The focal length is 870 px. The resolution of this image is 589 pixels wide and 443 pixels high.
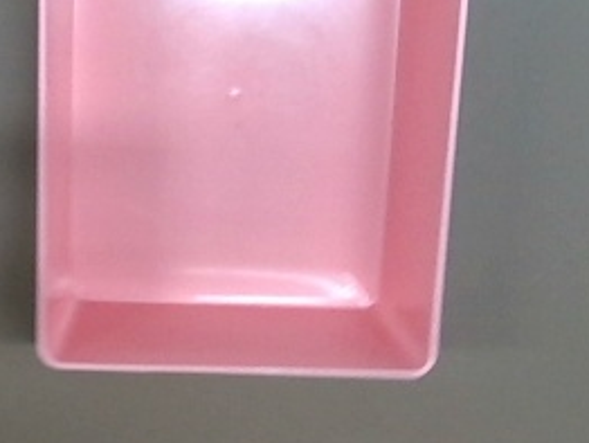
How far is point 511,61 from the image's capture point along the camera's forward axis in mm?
619

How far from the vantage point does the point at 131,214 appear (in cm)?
60.4

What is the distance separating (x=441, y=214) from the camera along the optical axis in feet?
1.76

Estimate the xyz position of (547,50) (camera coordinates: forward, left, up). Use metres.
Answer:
(0.621, -0.168, 0.116)

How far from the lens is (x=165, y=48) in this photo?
580mm

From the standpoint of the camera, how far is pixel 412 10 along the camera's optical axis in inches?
22.76

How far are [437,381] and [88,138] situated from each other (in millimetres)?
310

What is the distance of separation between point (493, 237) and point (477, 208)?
0.081ft

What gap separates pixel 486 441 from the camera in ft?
2.25

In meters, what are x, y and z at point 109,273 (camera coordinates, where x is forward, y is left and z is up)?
(0.613, 0.133, -0.037)

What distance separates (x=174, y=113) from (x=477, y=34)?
0.694ft

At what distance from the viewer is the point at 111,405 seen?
637 millimetres

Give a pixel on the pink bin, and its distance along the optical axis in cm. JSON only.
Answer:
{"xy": [439, 91], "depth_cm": 54.0}

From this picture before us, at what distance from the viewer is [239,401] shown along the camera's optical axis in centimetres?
65.1

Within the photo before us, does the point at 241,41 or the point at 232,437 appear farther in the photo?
the point at 232,437

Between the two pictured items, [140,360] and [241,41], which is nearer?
[140,360]

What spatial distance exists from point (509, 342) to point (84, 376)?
310 mm

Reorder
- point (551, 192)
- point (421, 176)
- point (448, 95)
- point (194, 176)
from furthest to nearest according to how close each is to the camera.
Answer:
point (551, 192) > point (194, 176) > point (421, 176) > point (448, 95)
